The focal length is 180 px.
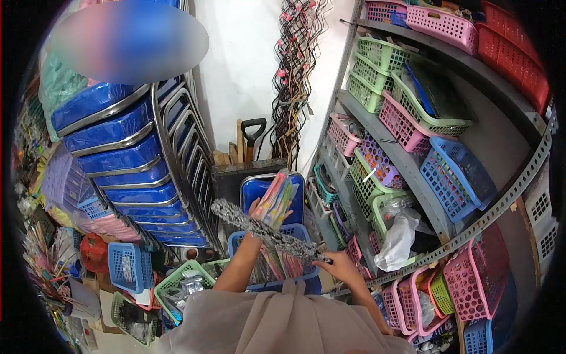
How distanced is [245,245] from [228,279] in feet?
0.355

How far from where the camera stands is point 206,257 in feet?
3.681

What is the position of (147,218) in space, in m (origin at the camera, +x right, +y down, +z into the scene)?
(-0.631, 0.192, 0.618)

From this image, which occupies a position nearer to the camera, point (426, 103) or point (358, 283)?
point (358, 283)

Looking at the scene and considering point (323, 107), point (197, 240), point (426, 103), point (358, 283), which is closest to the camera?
point (358, 283)

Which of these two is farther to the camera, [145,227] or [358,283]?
[145,227]

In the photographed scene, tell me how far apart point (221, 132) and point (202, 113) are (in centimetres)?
19.4

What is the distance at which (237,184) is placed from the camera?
3.349 feet

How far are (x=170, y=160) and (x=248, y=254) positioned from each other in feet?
1.131

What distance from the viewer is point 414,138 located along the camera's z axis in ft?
1.836

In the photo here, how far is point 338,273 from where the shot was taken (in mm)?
412

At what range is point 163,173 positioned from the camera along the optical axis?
1.477 feet

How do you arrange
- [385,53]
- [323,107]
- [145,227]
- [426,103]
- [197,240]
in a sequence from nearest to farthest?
[426,103], [385,53], [145,227], [197,240], [323,107]

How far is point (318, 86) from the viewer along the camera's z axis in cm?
97.0

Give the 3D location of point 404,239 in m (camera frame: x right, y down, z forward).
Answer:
(0.400, 0.219, 0.495)

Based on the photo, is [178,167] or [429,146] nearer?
[178,167]

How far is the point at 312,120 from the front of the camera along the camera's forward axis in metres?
1.186

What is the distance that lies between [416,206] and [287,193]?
1.912 ft

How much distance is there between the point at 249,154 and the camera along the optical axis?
3.346 ft

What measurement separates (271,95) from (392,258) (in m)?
0.970

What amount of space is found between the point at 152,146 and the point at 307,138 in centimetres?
105.6

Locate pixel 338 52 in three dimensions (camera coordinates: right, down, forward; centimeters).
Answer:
(28.3, -67.7, 79.9)

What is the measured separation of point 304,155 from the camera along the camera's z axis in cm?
136.1
